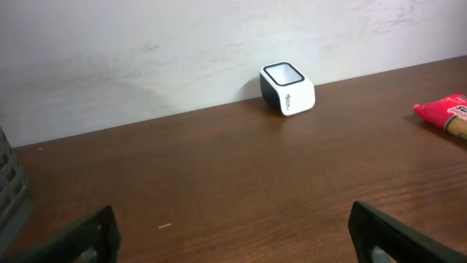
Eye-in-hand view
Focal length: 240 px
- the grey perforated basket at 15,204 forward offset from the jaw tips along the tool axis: 0.180 metres.
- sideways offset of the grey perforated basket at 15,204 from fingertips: Left: 0.307 metres.
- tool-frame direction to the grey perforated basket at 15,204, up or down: Down.
